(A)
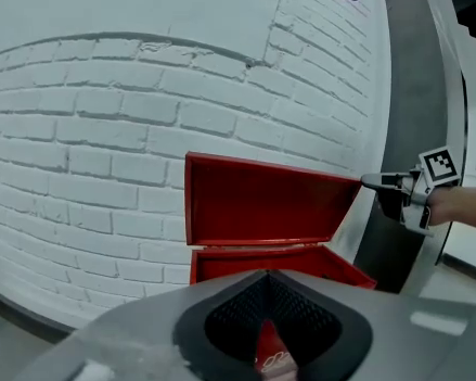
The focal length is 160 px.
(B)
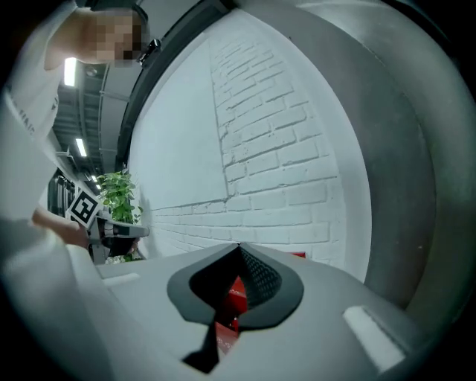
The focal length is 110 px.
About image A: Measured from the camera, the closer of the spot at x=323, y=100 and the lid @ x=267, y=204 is the lid @ x=267, y=204.
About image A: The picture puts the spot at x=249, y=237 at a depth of 32.2 centimetres.
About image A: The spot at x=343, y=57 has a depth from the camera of 33.6 centimetres.
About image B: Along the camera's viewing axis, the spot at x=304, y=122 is 28.8 centimetres out.
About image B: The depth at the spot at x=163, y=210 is 82.1 centimetres.
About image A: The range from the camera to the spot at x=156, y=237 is 35.5 centimetres.
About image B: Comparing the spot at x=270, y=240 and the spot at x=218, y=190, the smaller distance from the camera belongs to the spot at x=270, y=240.
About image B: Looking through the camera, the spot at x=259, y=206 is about 38.1 centimetres away.
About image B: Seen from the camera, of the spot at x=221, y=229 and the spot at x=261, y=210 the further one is the spot at x=221, y=229.
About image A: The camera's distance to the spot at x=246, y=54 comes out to 29.6 centimetres.
